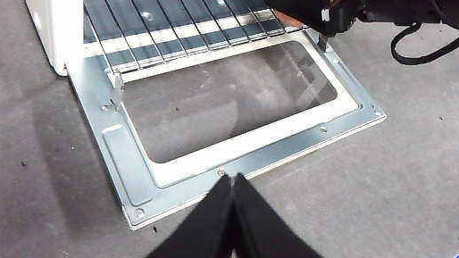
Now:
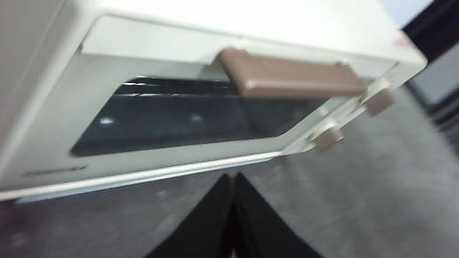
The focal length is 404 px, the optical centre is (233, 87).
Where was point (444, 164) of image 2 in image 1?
out of view
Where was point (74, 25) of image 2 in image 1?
out of view
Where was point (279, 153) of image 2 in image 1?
hidden
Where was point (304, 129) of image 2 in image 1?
out of view
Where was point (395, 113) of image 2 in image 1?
out of view
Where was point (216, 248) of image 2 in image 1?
on the gripper
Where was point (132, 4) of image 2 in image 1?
out of view
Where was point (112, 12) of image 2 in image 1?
out of view
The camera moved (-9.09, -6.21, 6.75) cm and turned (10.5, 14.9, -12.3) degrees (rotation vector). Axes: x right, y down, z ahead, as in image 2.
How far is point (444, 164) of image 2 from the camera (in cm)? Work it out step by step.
In image 1: out of view, so can't triangulate
Estimated depth ≈ 84.3 cm
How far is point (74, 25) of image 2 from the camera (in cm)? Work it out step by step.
In image 1: out of view, so can't triangulate
Estimated depth ≈ 15.9 cm
